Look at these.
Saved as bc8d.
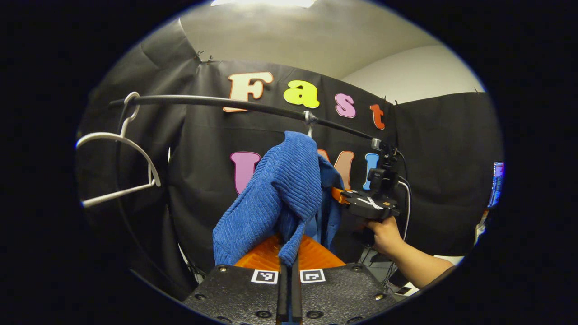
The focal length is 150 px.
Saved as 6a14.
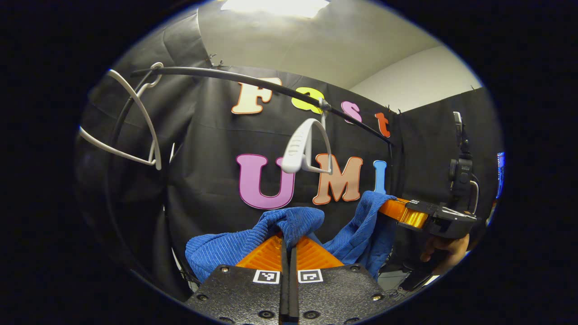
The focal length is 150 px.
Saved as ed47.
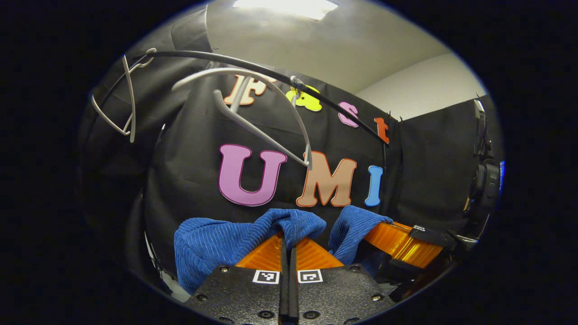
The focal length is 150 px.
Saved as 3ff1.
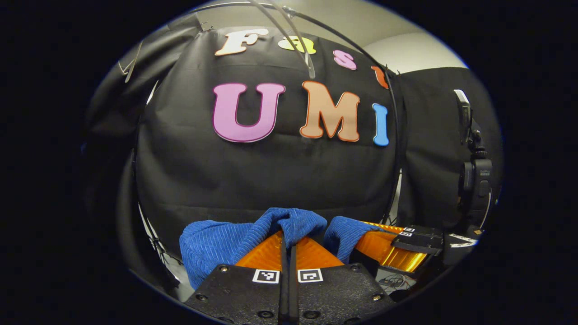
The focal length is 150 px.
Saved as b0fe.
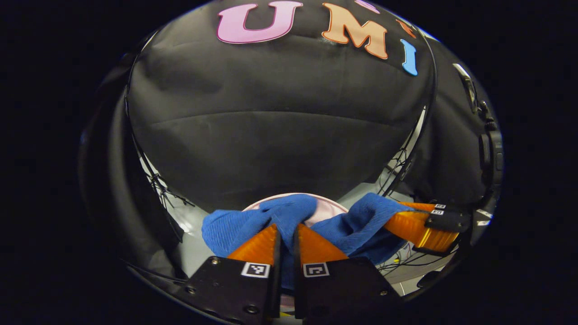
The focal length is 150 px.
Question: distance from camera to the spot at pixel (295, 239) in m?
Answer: It's 0.116 m away.

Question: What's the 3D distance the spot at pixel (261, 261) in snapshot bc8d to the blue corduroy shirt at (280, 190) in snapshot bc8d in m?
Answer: ~0.069 m

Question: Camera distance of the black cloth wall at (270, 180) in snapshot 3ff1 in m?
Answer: Somewhere near 0.524 m.

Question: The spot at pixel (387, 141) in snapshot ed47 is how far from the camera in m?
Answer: The camera is 0.965 m from the spot at pixel (387, 141) in snapshot ed47.

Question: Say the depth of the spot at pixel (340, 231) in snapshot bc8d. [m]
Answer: 0.789 m or so.

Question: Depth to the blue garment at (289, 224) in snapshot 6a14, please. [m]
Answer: The blue garment at (289, 224) in snapshot 6a14 sits about 0.130 m away.

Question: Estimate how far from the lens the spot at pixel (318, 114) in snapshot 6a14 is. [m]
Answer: Close to 0.783 m.

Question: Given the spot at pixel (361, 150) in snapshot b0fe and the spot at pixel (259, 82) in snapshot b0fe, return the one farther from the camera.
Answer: The spot at pixel (361, 150) in snapshot b0fe sits farther back.

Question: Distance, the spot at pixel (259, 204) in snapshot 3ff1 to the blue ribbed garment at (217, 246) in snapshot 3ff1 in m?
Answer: It comes to 0.405 m.

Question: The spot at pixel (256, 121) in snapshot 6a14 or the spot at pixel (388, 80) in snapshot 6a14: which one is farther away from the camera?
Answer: The spot at pixel (388, 80) in snapshot 6a14 is the farther one.

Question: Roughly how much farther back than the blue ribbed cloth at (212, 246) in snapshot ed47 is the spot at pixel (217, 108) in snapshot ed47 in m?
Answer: It's 0.473 m farther away.

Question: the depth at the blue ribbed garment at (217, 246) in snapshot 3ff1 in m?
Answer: Roughly 0.107 m.

